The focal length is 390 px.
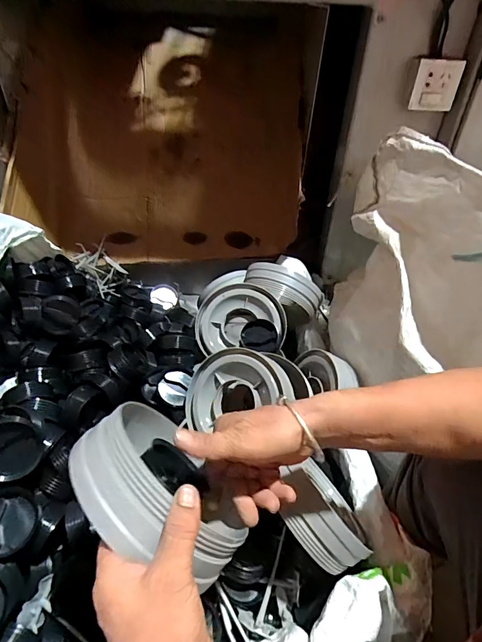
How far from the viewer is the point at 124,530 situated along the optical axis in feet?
0.868

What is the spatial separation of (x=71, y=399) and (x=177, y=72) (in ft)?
4.101

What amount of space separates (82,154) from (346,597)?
3.756ft

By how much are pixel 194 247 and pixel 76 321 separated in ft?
1.419

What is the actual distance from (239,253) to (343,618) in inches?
31.86

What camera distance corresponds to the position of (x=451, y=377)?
1.123 ft

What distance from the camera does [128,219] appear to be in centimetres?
111.3

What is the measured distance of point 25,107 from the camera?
3.198 ft

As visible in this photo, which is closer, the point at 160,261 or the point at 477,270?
the point at 477,270

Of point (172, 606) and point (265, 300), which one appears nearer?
point (172, 606)

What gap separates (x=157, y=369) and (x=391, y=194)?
496mm

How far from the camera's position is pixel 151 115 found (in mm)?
1214

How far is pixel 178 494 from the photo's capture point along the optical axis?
0.268 m

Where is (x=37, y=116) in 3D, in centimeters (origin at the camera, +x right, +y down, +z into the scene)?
(-51.6, -51.7, 99.9)

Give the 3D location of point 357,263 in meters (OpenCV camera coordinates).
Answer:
(0.351, -0.172, 1.191)

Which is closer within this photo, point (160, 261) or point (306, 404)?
point (306, 404)

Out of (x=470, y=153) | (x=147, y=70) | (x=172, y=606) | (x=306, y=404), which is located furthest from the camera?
(x=147, y=70)

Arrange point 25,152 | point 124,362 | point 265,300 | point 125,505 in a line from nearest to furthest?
point 125,505 → point 124,362 → point 265,300 → point 25,152

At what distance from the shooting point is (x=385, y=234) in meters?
0.580

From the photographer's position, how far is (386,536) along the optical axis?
49.7cm

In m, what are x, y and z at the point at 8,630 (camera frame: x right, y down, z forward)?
(-0.251, 0.335, 0.427)

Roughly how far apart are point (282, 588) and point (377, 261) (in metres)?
0.494

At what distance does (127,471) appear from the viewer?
0.920ft
